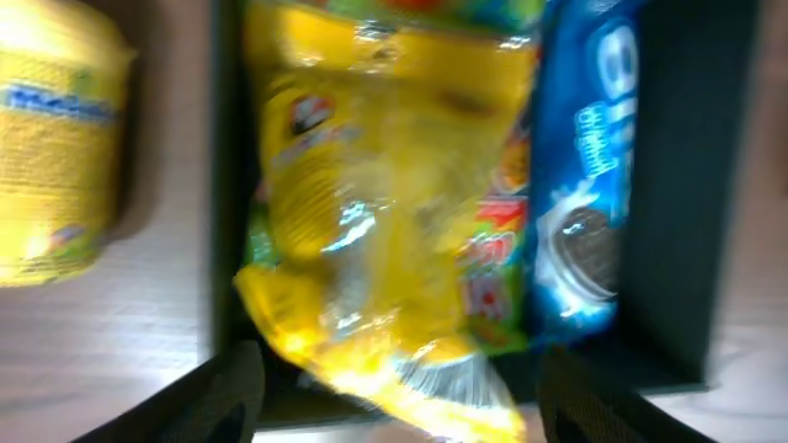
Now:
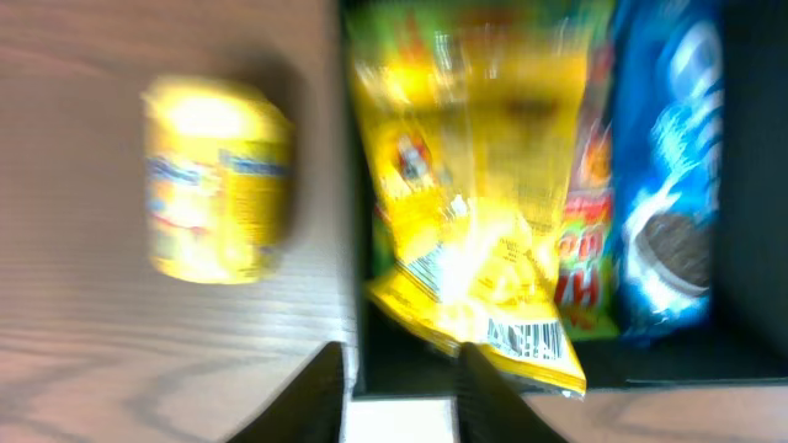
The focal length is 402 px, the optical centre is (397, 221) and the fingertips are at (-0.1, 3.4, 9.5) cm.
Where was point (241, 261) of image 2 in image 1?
[24, 246]
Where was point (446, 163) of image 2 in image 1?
[357, 141]
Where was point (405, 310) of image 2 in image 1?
[285, 319]
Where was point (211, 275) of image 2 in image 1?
out of view
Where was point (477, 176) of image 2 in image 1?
[396, 159]
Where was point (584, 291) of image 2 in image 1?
[490, 302]
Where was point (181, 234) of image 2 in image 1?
out of view
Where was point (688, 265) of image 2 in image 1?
[602, 267]
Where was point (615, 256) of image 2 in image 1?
[521, 265]
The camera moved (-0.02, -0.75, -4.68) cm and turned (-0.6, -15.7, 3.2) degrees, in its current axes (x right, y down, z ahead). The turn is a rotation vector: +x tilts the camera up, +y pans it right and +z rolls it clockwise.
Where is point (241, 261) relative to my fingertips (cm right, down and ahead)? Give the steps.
Match in image 1: (24, 246)
Lens distortion: small
Without the rotation = (24, 246) rotated by (0.6, 15.7, -3.2) degrees = (192, 252)
Disparity in x = 192 − 241 = -49 px
Pixels from centre = 192 − 397 = -205 px
Depth = (focal length × move right − pixels from centre × move ahead) / disparity = (402 × (-0.02) − (-205) × (-4.68)) / (-49) = (-8.04 − 959.4) / (-49) = -967.44 / (-49) = 19.7 cm
Right of the camera = (x − centre x) × depth / focal length = (241 − 397) × 19.7 / 402 = -7.6 cm
Down from the camera = (y − centre y) × depth / focal length = (261 − 221) × 19.7 / 402 = 2.0 cm
From the fingertips = (right, down, depth) − fingertips = (-7.6, 2.0, 19.7) − (-0.1, 3.4, 9.5) = (-7.5, -1.4, 10.2) cm
Between the fingers? no
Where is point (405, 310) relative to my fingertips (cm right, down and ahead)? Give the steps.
Match in image 1: (285, 319)
Lens distortion: small
Without the rotation = (285, 319) rotated by (0.6, 15.7, -3.2) degrees = (403, 314)
Disparity in y = 314 − 310 = 4 px, too small to triangulate
Depth by eye ≈ 19.4 cm
Right of the camera = (x − centre x) × depth / focal length = (405 − 397) × 19.4 / 402 = 0.4 cm
Down from the camera = (y − centre y) × depth / focal length = (310 − 221) × 19.4 / 402 = 4.3 cm
From the fingertips = (right, down, depth) − fingertips = (0.4, 4.3, 19.4) − (-0.1, 3.4, 9.5) = (0.5, 0.9, 9.9) cm
Between the fingers? no
